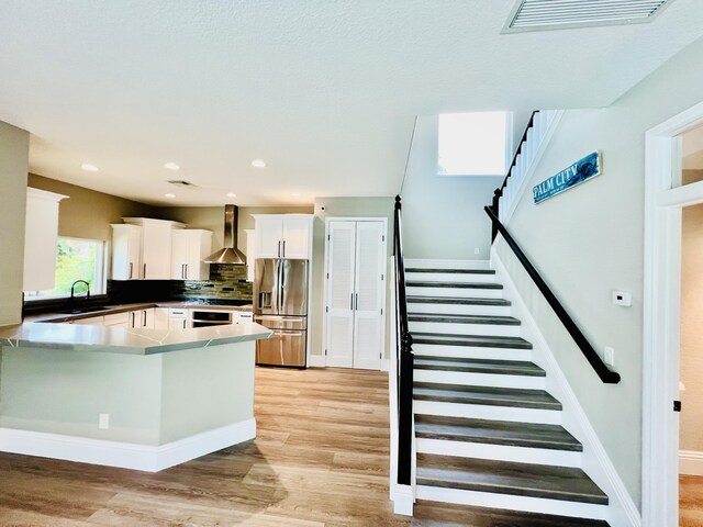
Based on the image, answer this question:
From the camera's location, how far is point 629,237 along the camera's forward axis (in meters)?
1.79

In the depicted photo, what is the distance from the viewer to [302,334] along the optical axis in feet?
15.3

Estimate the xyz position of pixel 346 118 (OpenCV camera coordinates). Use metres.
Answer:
(-0.04, -1.08, 2.21)

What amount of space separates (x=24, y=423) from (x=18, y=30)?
2.86 m

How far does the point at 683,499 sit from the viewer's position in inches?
83.2

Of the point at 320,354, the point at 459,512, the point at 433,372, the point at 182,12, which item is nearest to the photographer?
the point at 182,12

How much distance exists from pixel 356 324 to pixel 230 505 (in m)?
2.92

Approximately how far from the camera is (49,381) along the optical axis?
95.3 inches

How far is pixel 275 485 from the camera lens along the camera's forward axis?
2152mm

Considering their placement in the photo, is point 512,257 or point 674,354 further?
point 512,257

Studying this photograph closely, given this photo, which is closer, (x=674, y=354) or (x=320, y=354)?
(x=674, y=354)

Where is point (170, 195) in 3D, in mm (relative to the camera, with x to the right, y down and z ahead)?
(-2987, -1117, 4918)

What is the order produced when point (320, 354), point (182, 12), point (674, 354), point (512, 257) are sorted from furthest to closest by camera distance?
point (320, 354) → point (512, 257) → point (674, 354) → point (182, 12)

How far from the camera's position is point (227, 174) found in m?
3.64

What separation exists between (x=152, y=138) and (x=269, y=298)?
269cm

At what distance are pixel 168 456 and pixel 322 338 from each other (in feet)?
8.66

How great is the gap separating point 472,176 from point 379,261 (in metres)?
2.19

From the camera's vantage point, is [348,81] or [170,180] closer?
[348,81]

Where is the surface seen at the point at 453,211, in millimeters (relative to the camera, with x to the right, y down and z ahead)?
(1713, -880, 5016)

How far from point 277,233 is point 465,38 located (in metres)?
3.84

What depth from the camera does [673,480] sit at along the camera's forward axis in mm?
1575

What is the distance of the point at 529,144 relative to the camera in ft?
10.6

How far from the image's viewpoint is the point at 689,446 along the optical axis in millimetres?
2355
